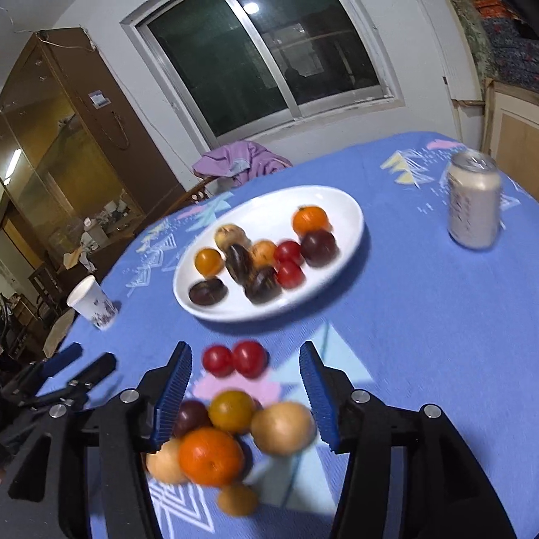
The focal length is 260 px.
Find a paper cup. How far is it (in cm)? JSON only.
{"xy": [87, 298], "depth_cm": 37.7}
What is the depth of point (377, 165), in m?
0.39
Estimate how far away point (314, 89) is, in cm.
105.4
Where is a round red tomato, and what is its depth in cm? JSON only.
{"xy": [250, 356], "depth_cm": 21.0}
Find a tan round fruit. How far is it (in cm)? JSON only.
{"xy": [282, 429], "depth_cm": 14.8}
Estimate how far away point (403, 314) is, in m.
0.19
